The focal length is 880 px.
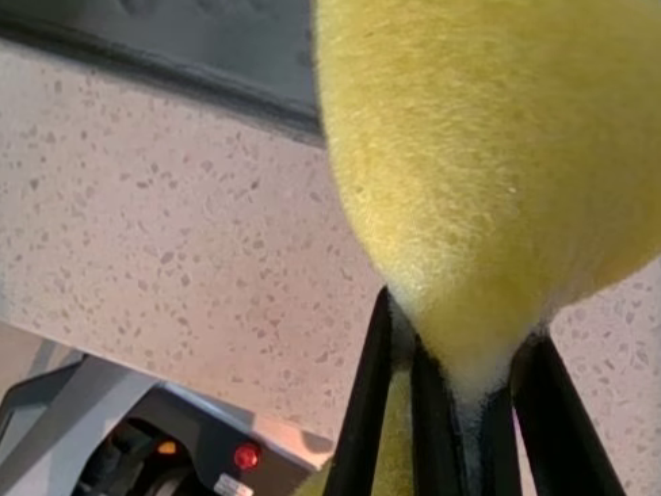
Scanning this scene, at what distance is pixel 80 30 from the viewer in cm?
57.3

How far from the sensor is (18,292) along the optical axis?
1.122 feet

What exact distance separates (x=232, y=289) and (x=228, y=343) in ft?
0.066

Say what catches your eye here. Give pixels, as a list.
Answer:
- sponge [508,130]

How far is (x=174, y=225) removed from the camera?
0.327 metres

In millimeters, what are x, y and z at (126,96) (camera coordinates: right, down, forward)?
(-75, -55, 331)

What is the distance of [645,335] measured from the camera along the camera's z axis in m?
0.291

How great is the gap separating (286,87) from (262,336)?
26.1 cm

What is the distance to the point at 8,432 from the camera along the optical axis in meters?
1.102

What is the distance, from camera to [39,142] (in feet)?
1.111

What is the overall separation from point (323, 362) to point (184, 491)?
0.800m

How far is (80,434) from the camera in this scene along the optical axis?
1.055 metres

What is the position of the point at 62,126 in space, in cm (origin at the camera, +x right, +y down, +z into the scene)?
(-10.0, -4.4, 33.6)

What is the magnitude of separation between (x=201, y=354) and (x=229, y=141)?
0.258 ft

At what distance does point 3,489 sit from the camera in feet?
3.535
